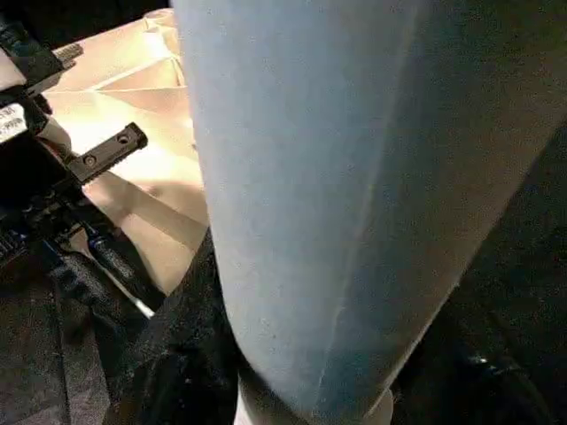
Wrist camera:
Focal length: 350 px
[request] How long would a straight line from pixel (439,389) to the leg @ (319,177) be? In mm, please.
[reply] Just about 58 millimetres.
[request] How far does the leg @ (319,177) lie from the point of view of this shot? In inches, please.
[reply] Maybe 1.7 inches.
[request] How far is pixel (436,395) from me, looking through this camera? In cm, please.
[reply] Depth: 7.4 centimetres.
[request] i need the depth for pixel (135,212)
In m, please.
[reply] About 0.236 metres from the camera.
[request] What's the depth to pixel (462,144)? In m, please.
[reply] It's about 0.038 metres away.
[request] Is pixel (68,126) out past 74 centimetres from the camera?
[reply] Nope
